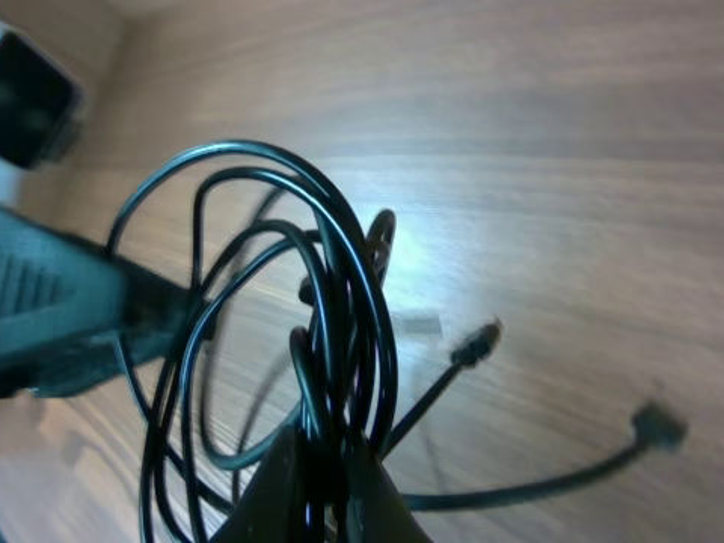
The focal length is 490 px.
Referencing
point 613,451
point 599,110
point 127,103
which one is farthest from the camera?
point 127,103

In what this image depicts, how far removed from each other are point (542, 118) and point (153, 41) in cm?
64.3

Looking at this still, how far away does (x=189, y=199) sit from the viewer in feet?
1.830

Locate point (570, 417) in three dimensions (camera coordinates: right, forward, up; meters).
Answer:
(0.118, 0.285, -0.082)

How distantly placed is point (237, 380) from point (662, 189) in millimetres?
353

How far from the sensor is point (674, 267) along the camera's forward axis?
0.278 meters

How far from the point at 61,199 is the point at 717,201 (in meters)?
0.853

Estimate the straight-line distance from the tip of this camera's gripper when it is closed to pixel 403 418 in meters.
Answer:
0.252

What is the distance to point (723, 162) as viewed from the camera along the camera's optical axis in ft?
0.916

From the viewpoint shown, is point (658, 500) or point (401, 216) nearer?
point (658, 500)

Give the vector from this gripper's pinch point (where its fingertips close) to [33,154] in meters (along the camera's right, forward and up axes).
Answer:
(-0.120, 0.085, 0.080)

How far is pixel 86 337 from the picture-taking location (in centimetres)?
11.9

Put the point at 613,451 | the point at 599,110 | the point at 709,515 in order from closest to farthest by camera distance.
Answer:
1. the point at 709,515
2. the point at 613,451
3. the point at 599,110

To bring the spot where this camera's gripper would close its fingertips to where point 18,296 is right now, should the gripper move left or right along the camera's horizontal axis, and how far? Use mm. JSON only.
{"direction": "left", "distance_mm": 82}

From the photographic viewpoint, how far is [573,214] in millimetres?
315

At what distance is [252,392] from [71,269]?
323mm

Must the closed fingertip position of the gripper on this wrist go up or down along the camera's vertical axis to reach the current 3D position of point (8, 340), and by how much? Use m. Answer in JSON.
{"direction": "up", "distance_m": 0.017}

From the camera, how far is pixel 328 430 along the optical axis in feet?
0.295

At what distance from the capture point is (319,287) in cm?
10.6

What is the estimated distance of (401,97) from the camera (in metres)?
0.419

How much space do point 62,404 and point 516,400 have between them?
0.572 m

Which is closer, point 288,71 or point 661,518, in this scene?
point 661,518

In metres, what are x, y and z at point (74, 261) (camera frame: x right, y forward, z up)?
(-0.074, 0.120, 0.003)

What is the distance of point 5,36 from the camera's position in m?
0.157

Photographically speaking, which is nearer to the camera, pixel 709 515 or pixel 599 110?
pixel 709 515

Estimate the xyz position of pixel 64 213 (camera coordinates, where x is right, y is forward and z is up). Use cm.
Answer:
(-48.2, 75.3, 9.4)
